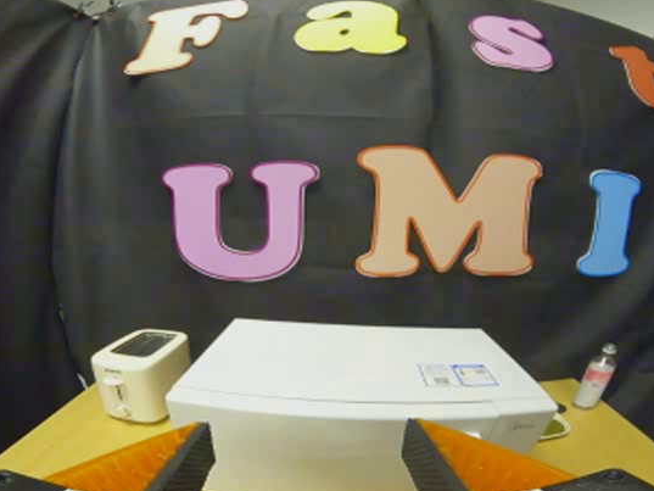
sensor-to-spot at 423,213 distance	708mm.
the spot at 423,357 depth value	467mm.
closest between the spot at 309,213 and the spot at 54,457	The spot at 54,457.
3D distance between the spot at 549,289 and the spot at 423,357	401mm.
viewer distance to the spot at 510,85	665mm.
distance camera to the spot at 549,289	689mm.
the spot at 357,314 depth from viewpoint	733mm.
